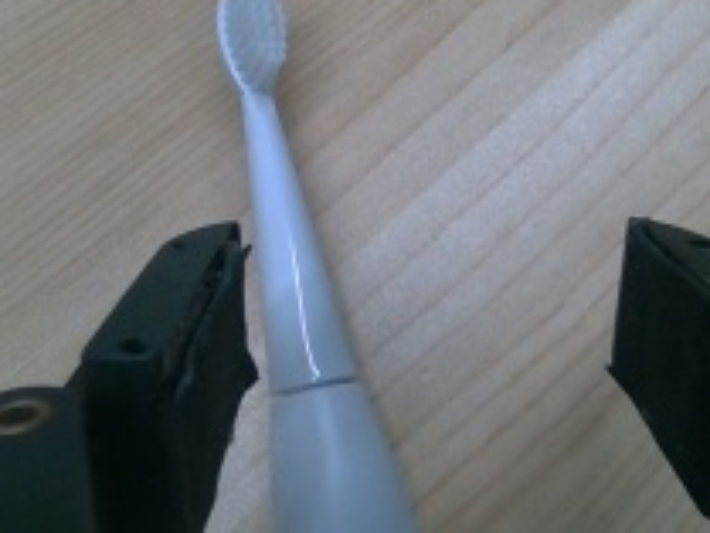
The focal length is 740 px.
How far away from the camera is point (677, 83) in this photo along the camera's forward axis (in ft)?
0.485

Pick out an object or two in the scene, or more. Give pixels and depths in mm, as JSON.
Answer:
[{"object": "white electric toothbrush", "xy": [293, 320], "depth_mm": 128}]

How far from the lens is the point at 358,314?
5.72 inches

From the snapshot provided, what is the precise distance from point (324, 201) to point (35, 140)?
0.215 ft

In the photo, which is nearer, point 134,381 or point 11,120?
point 134,381

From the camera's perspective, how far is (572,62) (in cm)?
15.1

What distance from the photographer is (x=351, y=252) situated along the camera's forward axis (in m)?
0.148

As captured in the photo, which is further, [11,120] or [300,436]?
[11,120]

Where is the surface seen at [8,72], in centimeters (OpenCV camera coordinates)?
(-7.8, -4.4, 16.3)

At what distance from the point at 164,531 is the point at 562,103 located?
4.48 inches

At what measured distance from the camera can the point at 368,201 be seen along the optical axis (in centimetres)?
15.0

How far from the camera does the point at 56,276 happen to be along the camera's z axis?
153 mm

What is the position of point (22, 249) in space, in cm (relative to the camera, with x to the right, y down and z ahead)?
(-7.0, -0.4, 15.5)

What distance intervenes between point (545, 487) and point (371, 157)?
7.2 cm

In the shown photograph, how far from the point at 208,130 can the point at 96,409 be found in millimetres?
95

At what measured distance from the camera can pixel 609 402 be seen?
13.8 centimetres

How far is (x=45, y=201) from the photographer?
0.156 meters

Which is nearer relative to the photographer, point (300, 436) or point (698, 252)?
point (698, 252)
